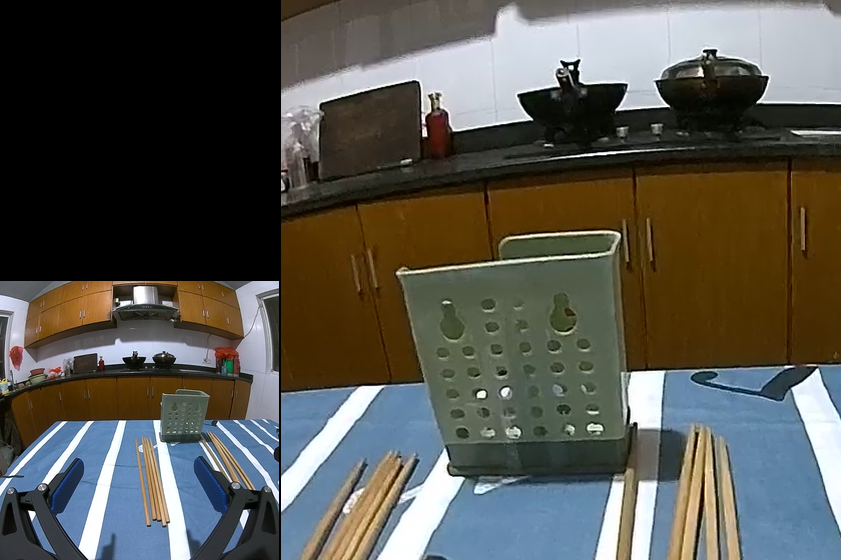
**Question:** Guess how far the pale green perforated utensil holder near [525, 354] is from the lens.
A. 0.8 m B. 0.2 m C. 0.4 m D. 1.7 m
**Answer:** C. 0.4 m

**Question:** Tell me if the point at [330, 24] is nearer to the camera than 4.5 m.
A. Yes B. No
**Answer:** A. Yes

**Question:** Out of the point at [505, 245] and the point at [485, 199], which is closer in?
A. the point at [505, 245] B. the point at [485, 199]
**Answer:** A. the point at [505, 245]

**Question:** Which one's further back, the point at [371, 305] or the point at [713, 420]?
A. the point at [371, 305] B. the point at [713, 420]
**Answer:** A. the point at [371, 305]

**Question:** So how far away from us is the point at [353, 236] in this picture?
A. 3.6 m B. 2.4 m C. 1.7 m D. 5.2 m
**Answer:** C. 1.7 m

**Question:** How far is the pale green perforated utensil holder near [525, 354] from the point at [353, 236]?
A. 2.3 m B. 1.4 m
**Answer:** B. 1.4 m

